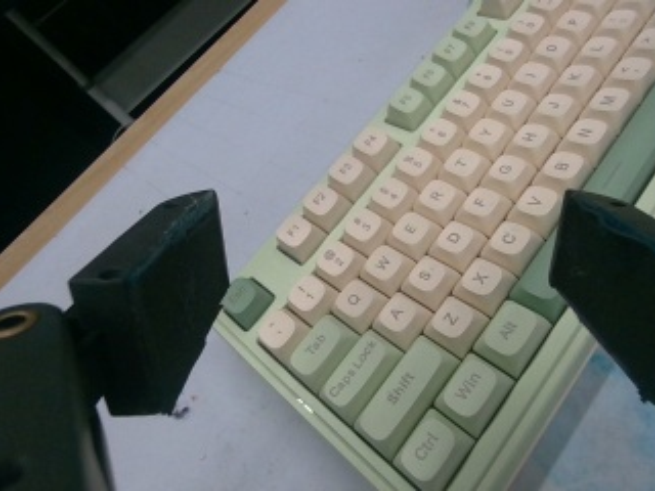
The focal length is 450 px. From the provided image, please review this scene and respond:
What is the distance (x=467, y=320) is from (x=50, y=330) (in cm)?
12.3

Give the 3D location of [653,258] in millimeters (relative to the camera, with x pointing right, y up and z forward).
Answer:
(55, -2, 70)

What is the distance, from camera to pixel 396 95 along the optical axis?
220 mm

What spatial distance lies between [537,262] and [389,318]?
5.7 cm

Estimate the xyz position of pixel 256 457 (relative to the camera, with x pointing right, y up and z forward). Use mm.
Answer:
(-30, -92, 195)

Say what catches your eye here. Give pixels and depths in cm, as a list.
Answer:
- Ctrl key [430,459]: 13.5 cm

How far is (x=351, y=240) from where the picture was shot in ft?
0.630

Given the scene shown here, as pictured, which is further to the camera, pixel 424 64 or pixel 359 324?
pixel 424 64

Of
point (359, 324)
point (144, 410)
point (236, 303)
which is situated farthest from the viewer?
point (236, 303)

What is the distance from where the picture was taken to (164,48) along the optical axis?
156.5 centimetres

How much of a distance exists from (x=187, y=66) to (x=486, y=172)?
1.655m

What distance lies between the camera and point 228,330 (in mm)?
203

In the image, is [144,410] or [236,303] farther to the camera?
[236,303]

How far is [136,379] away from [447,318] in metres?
0.110

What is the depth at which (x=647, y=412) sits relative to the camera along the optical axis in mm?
137

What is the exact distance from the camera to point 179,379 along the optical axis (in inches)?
3.28

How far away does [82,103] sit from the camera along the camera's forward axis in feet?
4.882

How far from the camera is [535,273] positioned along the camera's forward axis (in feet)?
0.496
